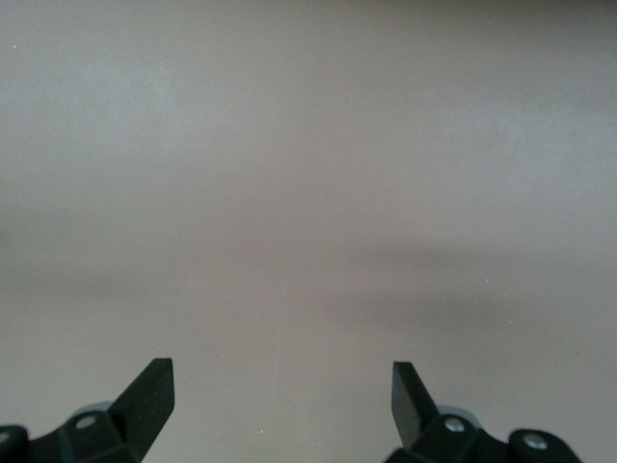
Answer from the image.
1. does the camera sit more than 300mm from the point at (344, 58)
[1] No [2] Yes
2
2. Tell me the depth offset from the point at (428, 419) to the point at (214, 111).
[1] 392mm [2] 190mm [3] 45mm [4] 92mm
1
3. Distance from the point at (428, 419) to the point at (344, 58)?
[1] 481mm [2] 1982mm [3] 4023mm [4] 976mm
1
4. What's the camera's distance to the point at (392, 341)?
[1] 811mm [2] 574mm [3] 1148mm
2
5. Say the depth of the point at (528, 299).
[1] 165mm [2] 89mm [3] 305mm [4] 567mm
4
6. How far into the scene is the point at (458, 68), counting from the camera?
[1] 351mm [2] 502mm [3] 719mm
2
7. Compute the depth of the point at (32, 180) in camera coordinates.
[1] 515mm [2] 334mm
1
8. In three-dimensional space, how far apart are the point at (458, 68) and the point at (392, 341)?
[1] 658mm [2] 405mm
2
